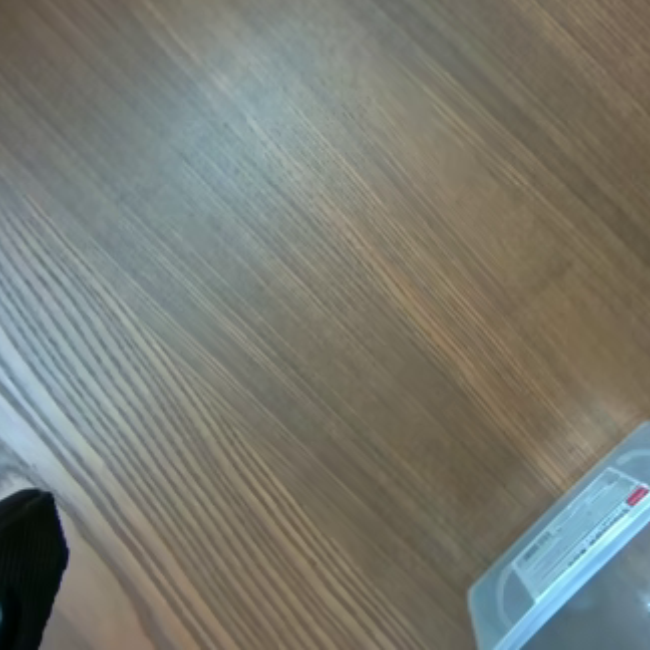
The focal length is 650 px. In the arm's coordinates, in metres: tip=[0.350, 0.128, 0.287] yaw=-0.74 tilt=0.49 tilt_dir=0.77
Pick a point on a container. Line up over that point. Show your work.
Container: at (608, 540)
Going straight down, the gripper lands at: (359, 361)
Offset right in the picture ≈ 0.118 m
Offset up in the picture ≈ -0.075 m
Picture right, in the arm's axes = (cos(yaw), sin(yaw)) = (cos(-0.74), sin(-0.74)) = (0.738, -0.674)
Picture up, in the arm's axes = (-sin(yaw), cos(yaw)) = (0.674, 0.738)
Move = offset right × picture right + offset up × picture up = 0.118 × (0.738, -0.674) + (-0.075) × (0.674, 0.738) = (0.037, -0.135) m
Target = tip + move = (0.350, 0.128) + (0.037, -0.135) = (0.387, -0.007) m
Length of the move = √(0.037² + (-0.135)²) = 0.140 m
Lined up to begin with (within 0.02 m)? 0.140 ≥ 0.02, so no
